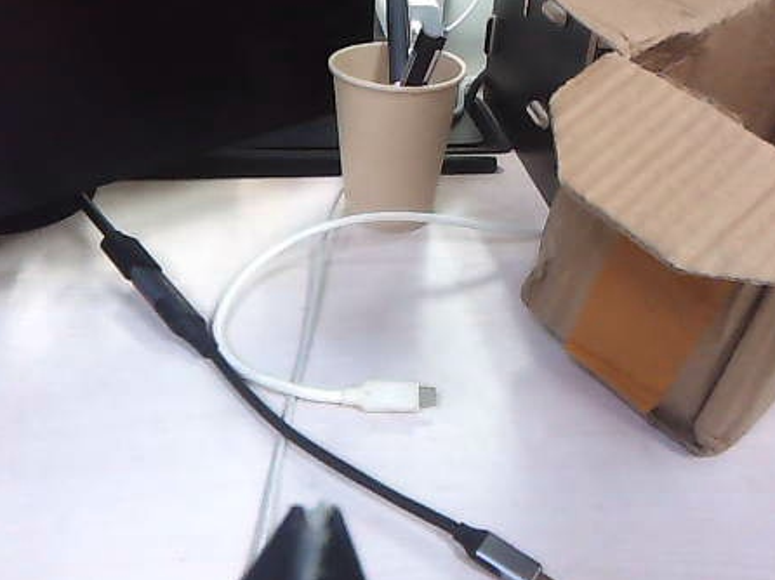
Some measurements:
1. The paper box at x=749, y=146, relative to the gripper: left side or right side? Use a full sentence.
To grasp the paper box at x=749, y=146, the jaws have to slide right.
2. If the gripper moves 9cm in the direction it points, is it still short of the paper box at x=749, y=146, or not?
Yes
